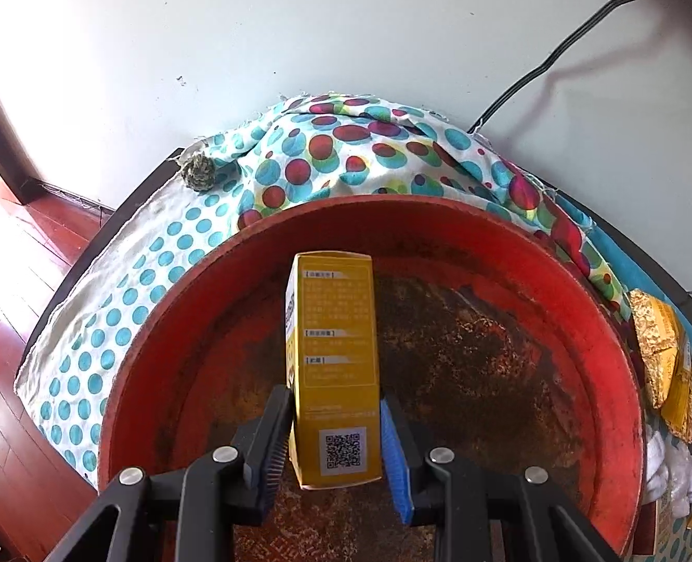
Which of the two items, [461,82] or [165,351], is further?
[461,82]

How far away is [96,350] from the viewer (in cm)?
29.3

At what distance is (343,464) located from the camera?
0.308 ft

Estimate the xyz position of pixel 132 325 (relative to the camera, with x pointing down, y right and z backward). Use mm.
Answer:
(49, -253, -316)

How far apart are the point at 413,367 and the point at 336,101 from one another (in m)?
0.246

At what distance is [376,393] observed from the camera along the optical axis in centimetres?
10.5

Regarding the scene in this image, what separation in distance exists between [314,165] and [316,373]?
195 millimetres

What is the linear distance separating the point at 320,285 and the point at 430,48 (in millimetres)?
285

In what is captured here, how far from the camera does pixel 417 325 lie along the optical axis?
0.625 ft

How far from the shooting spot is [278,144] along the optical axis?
26.1cm

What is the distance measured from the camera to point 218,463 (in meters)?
0.065

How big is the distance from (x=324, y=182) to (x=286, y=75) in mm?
200

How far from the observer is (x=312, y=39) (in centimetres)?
27.9

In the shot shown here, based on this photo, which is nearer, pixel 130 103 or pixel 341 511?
pixel 341 511

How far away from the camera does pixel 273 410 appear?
0.092 meters

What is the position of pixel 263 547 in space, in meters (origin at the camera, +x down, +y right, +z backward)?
(0.135, -0.041, -0.116)

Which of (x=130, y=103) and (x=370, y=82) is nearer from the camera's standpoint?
(x=370, y=82)

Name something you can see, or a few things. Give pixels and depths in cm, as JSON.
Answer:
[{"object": "small yellow box", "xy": [336, 335], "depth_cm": 11.0}, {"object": "red basin", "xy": [442, 210], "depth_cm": 19.5}]
